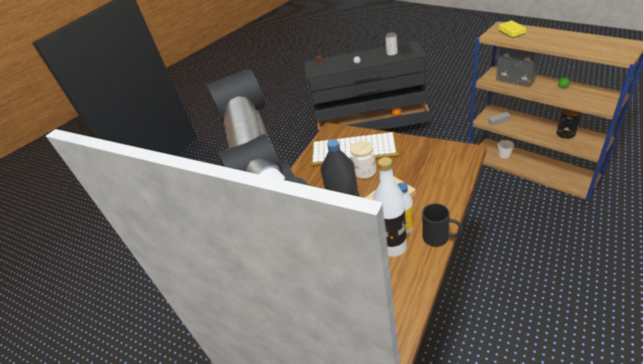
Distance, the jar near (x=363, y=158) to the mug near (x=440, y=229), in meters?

0.35

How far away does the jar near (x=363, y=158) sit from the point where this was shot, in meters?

1.34

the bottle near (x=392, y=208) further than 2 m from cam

no

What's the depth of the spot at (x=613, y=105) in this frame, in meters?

1.88

